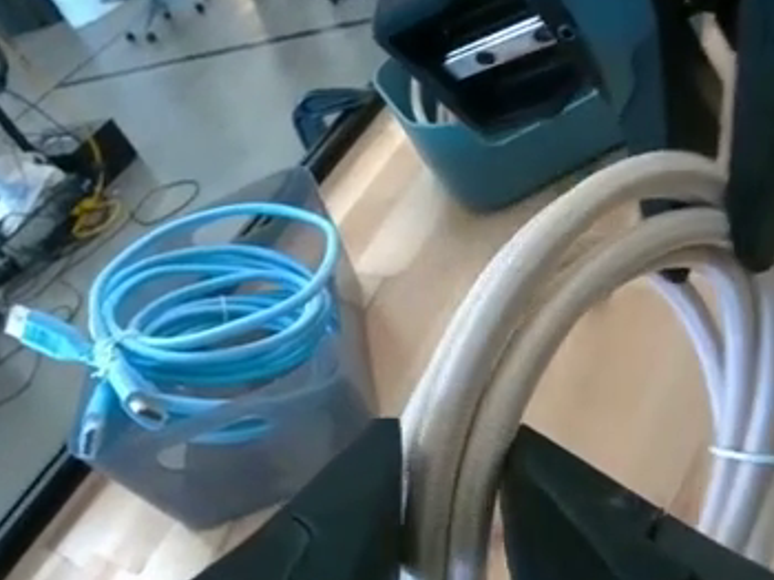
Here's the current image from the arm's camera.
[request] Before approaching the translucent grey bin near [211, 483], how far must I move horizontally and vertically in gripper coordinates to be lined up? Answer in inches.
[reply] left: 3.8 and down: 5.4
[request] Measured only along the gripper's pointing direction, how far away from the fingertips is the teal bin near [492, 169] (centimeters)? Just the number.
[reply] 35.7
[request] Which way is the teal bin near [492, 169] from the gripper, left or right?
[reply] right
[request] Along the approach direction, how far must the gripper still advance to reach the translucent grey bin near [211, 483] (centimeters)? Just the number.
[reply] 20.7
